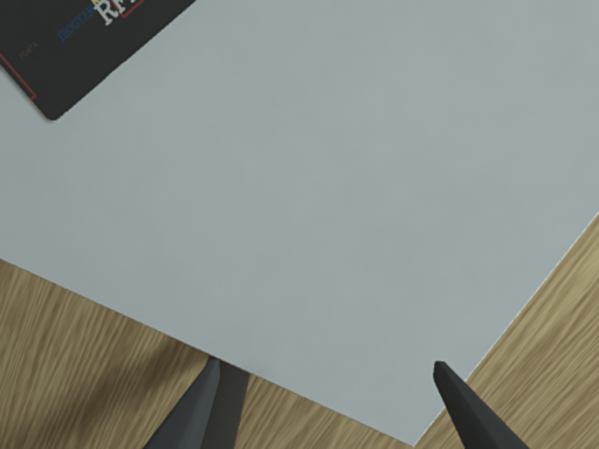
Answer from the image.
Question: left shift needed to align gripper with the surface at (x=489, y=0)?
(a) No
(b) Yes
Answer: (a) No

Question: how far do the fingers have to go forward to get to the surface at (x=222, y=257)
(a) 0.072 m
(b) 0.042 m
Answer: (b) 0.042 m

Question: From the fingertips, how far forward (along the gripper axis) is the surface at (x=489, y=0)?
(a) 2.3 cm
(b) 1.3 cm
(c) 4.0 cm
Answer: (c) 4.0 cm

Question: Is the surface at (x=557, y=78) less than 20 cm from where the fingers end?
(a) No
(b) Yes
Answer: (b) Yes

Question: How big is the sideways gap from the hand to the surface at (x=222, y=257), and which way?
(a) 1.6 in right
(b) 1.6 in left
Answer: (b) 1.6 in left

